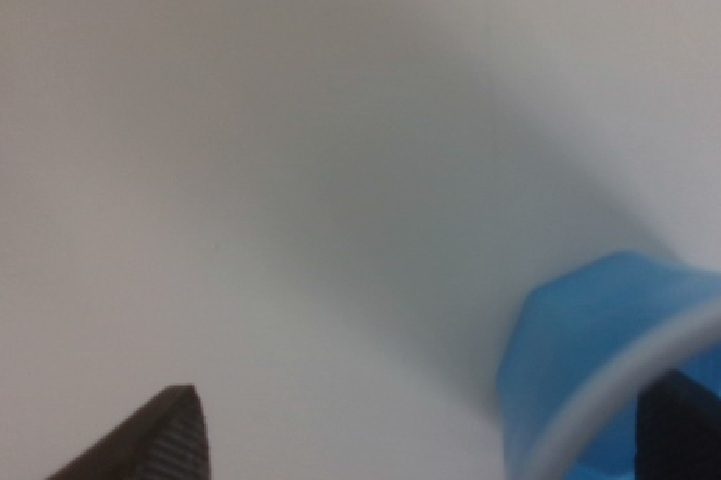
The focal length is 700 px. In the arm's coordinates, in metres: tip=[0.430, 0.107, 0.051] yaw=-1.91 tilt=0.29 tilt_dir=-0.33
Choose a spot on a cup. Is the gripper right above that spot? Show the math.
Cup: pixel (590, 332)
Spot straight below the gripper: (428, 386)
Error right in the image ~ 0.033 m
Error up in the image ~ 0.011 m
Image right, in the arm's axes = (cos(yaw), sin(yaw)) = (cos(-1.91), sin(-1.91)) = (-0.333, -0.943)
Image up, in the arm's axes = (-sin(yaw), cos(yaw)) = (0.943, -0.333)
Move = error right * image right + error up * image up = 0.033 * (-0.333, -0.943) + 0.011 * (0.943, -0.333) = (-0.001, -0.035) m
Goal = tip + move = (0.430, 0.107) + (-0.001, -0.035) = (0.429, 0.072) m
Distance to move = sqrt((-0.001)**2 + (-0.035)**2) = 0.035 m
Lined up (within 0.02 m)? 0.035 >= 0.02, so no
